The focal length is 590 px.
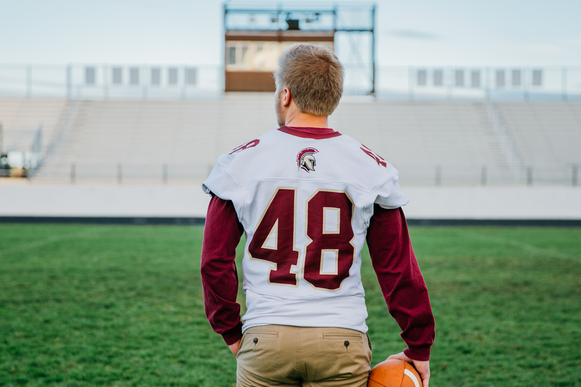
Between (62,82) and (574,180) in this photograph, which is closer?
(574,180)

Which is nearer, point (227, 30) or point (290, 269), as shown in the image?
point (290, 269)

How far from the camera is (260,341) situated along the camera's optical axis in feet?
5.29

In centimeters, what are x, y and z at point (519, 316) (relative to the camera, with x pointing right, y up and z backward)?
(234, -125, -596)

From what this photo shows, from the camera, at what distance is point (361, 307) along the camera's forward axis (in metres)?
1.70

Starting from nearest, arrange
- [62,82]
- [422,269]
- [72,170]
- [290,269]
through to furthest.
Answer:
[290,269] < [422,269] < [72,170] < [62,82]

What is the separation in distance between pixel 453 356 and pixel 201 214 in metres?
12.0

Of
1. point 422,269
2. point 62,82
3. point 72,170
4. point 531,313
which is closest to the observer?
point 531,313

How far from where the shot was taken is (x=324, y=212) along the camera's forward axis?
5.28ft

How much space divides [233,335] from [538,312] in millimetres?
5230

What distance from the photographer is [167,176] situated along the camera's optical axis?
19.1m

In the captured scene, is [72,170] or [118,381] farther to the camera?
[72,170]

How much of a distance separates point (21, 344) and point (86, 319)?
0.91 m

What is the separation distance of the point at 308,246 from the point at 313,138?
0.30 metres

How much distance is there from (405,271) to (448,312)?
472 cm

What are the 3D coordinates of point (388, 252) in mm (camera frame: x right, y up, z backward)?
(282, -169, -1689)

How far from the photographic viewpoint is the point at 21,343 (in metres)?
4.90

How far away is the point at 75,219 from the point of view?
15.8 m

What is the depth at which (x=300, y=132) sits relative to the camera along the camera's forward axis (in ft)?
5.40

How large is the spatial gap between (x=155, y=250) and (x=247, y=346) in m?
9.22

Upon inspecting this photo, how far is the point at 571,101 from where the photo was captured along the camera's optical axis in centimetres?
2526

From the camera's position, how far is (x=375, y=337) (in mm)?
5069

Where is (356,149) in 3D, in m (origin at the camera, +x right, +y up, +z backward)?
(0.19, 0.12, -1.65)
